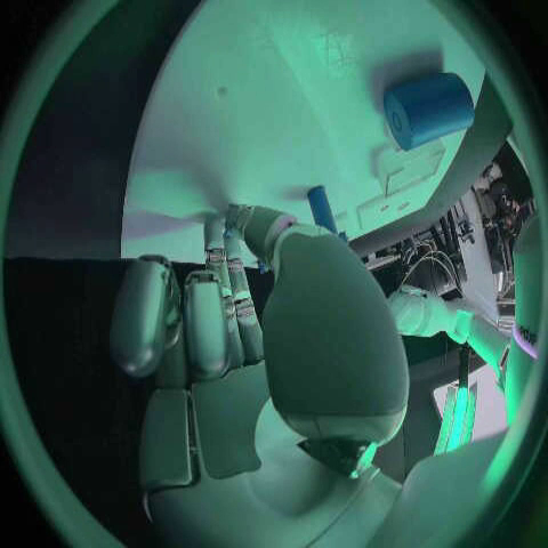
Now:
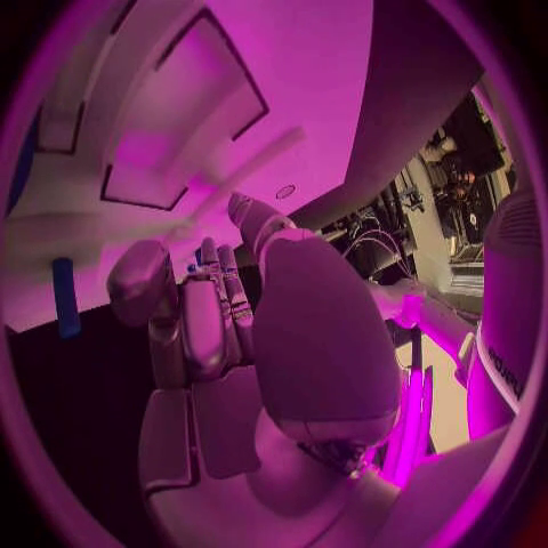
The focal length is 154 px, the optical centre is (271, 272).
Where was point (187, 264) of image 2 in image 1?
hidden
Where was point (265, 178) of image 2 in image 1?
[401, 195]
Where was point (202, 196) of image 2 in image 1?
[376, 196]
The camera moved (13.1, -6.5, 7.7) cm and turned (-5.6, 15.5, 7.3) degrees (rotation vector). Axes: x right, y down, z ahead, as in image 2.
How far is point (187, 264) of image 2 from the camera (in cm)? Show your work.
In image 1: hidden, so can't triangulate
Depth ≈ 22.4 cm
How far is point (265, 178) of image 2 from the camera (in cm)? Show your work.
In image 1: (401, 195)
Lens distortion: too large to triangulate
Depth ≈ 12.2 cm
